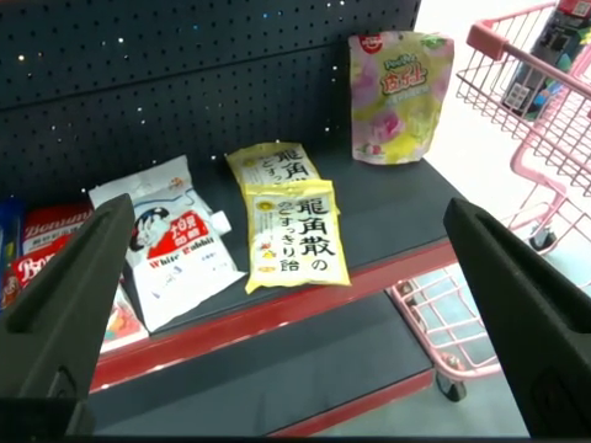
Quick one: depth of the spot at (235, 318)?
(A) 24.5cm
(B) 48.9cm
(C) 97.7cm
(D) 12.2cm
B
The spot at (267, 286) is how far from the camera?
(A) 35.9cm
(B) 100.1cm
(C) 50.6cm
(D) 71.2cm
C
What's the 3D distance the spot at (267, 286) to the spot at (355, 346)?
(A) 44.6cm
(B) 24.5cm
A
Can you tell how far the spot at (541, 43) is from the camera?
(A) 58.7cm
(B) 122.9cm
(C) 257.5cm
A
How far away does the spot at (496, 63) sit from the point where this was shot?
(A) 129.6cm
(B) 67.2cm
B
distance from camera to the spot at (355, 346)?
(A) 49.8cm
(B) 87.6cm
B
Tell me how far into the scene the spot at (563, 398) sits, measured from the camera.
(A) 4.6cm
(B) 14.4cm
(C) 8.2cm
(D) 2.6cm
C
